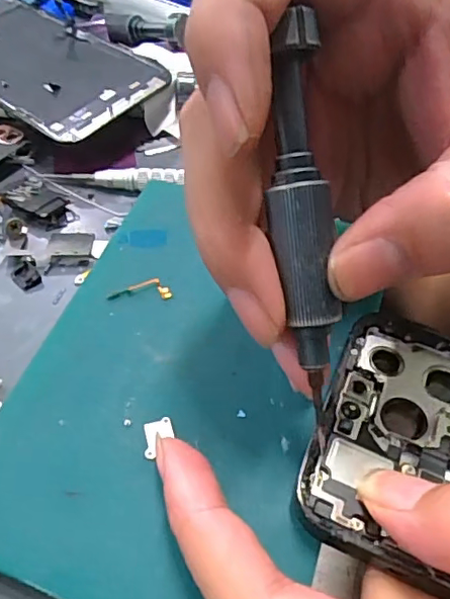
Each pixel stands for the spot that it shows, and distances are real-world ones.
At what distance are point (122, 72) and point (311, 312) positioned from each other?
21.1 centimetres

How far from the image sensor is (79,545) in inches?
5.94

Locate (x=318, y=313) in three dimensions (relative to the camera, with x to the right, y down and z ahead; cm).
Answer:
(2.2, 0.3, 13.9)

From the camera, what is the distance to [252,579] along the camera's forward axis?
0.404 ft

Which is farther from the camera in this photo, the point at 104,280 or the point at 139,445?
the point at 104,280

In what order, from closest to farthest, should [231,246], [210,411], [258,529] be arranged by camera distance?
[231,246] < [258,529] < [210,411]

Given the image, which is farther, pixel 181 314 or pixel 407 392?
pixel 181 314

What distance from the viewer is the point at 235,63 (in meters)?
0.114

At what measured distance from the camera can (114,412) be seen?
0.177 metres

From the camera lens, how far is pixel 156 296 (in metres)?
0.208

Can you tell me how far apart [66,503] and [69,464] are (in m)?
0.012

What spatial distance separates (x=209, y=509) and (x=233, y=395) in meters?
0.050

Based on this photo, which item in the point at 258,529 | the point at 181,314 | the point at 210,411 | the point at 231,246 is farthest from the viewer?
the point at 181,314

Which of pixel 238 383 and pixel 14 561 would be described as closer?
pixel 14 561

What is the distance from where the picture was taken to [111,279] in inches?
8.36

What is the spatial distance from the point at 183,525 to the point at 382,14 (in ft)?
0.430

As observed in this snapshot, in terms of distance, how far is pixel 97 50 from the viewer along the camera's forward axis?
311 mm

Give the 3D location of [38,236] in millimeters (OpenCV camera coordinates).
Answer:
(-85, -29, 252)

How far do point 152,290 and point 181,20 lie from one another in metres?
0.184

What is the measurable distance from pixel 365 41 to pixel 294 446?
11.1cm

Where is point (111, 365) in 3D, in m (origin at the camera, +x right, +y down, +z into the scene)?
(-0.039, 0.023, 0.189)

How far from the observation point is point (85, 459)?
16.7cm

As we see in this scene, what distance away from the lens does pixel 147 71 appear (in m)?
0.295
